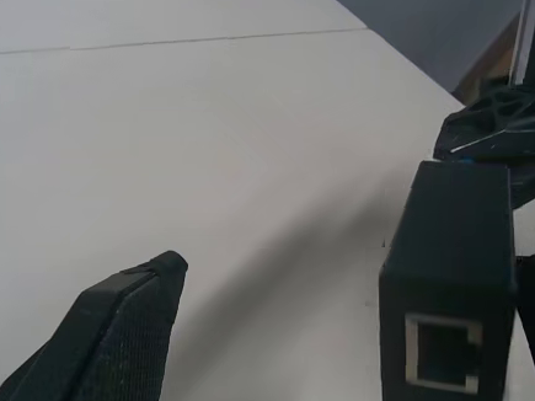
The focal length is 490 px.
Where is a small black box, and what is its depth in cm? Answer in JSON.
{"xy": [447, 277], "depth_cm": 7.5}
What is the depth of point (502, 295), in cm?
7.2
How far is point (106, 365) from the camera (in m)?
0.065
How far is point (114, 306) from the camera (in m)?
0.072
